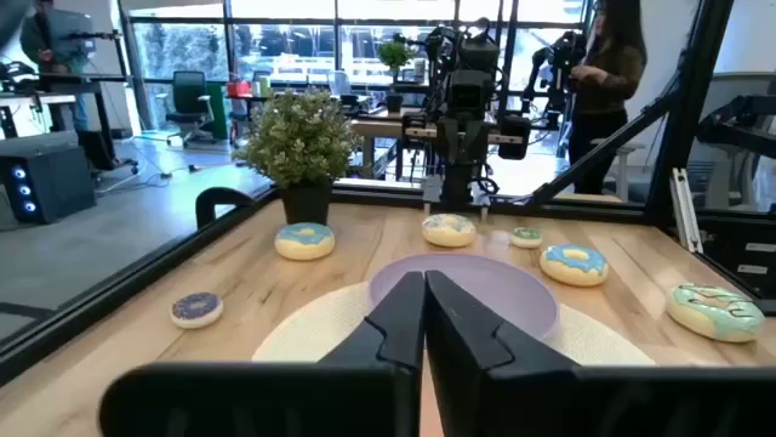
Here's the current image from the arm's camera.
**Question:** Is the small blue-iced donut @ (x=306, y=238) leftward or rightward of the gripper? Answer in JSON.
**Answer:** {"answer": "left"}

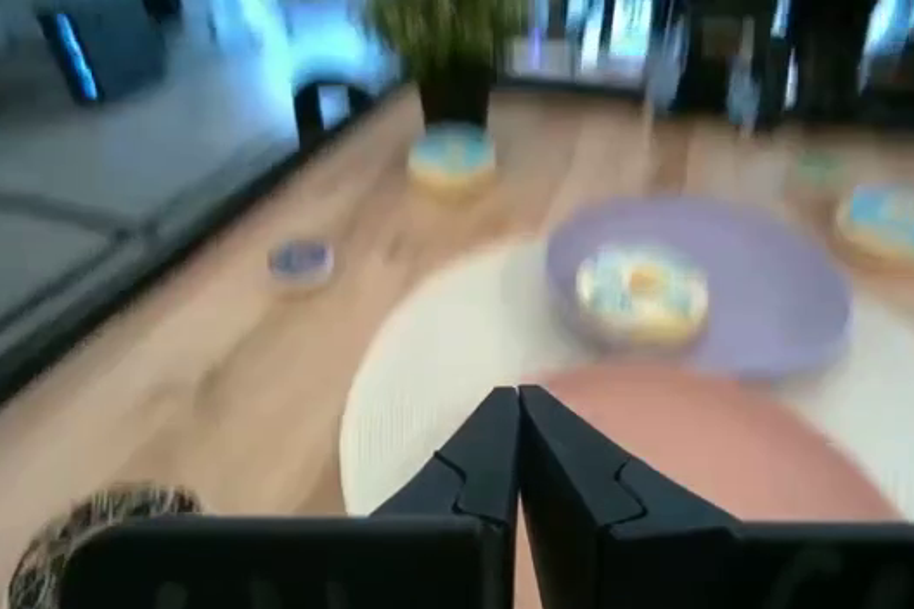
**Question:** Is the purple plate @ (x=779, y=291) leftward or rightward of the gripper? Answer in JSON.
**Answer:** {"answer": "right"}

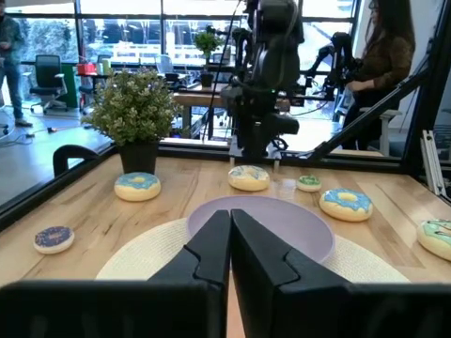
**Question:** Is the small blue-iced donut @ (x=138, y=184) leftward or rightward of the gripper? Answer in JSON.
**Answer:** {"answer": "left"}

